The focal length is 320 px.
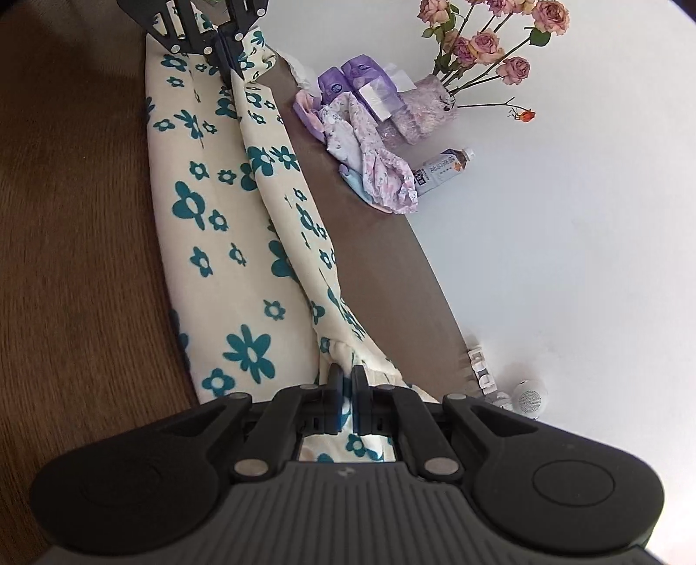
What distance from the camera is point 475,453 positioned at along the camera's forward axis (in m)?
0.063

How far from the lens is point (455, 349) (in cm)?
56.1

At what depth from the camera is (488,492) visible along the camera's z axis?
0.044m

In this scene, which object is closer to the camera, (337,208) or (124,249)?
(124,249)

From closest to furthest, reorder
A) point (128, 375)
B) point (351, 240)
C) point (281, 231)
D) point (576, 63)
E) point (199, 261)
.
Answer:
point (128, 375), point (199, 261), point (281, 231), point (351, 240), point (576, 63)

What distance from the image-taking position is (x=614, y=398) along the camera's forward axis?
1.676ft

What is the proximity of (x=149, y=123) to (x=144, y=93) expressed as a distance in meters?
0.049

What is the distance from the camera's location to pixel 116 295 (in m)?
0.111

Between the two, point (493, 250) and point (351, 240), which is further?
point (493, 250)

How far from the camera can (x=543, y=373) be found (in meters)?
0.598

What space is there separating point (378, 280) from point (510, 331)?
418mm

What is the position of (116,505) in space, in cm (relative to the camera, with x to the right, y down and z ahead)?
(-3.9, 3.5, 3.5)

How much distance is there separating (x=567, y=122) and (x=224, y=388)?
0.836 meters

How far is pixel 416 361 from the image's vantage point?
0.366 meters

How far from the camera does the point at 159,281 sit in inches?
5.25

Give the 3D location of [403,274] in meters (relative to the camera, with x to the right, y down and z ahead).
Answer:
(0.085, -0.030, 0.487)

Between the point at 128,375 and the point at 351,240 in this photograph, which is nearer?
the point at 128,375

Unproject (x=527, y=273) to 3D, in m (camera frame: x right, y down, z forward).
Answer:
(0.386, -0.046, 0.621)

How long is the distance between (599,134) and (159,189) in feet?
2.769

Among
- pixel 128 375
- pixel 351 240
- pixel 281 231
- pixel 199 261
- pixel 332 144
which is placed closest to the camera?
pixel 128 375

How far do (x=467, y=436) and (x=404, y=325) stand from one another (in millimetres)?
318

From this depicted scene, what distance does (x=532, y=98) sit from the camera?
585mm

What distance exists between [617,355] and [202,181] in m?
0.782
